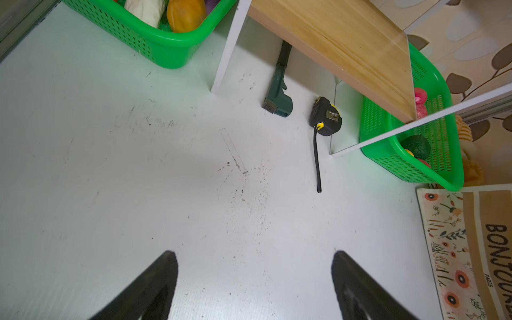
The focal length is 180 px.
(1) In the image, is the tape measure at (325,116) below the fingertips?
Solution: no
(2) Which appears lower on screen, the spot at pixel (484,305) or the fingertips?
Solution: the spot at pixel (484,305)
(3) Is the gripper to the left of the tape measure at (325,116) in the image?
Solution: yes
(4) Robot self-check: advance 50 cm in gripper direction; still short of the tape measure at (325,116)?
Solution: no
